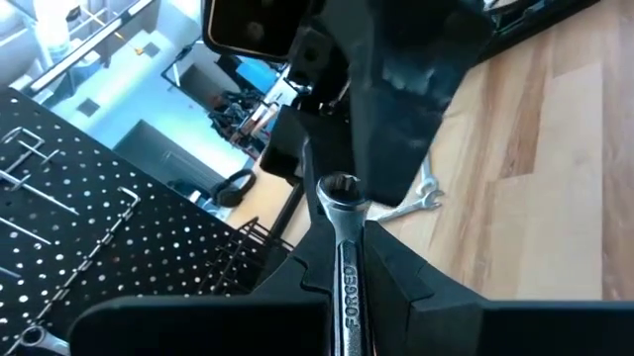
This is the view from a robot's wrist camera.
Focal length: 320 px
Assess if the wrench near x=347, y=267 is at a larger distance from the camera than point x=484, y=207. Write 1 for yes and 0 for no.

0

